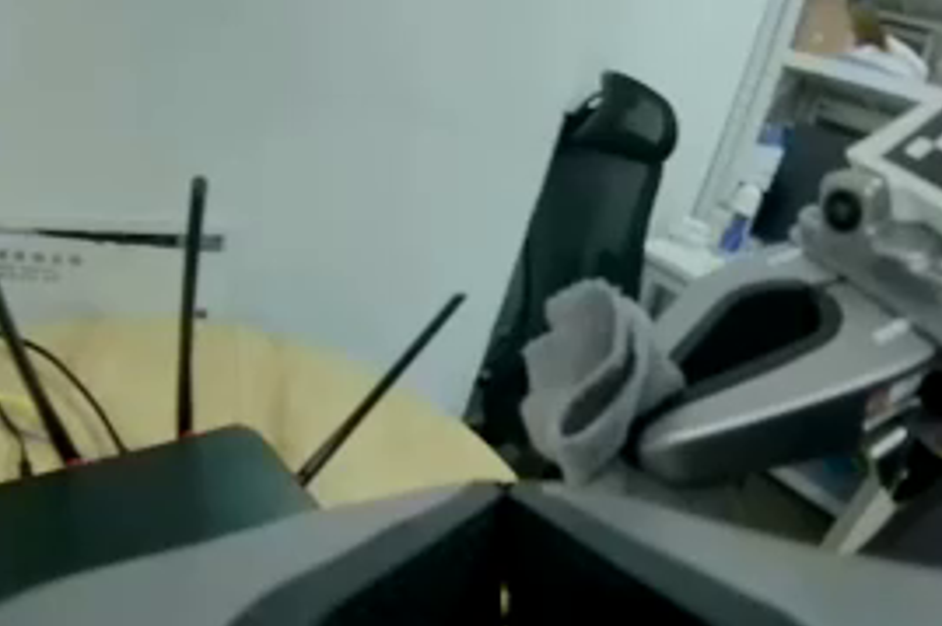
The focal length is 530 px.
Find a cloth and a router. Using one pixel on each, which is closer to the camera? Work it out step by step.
Cloth: at (593, 372), depth ≈ 14.3 cm
Router: at (85, 526), depth ≈ 22.8 cm
Comparison: 14.3 < 22.8
Closer: cloth
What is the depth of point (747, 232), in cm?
143.3
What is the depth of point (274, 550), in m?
0.074
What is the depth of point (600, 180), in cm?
112.8
